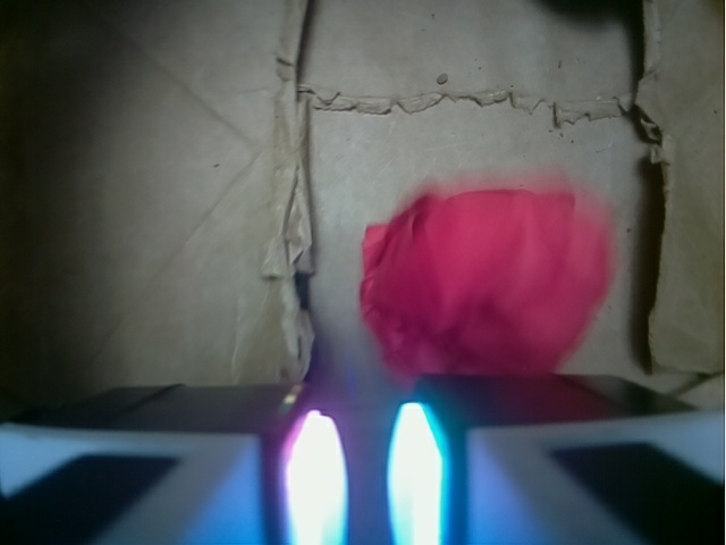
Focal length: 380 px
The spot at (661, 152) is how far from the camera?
0.098 m
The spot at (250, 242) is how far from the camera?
0.107 m
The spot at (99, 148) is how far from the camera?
0.108 m
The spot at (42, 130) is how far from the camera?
0.107 m
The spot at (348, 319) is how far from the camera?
0.112 m
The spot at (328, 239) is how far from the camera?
0.110 m
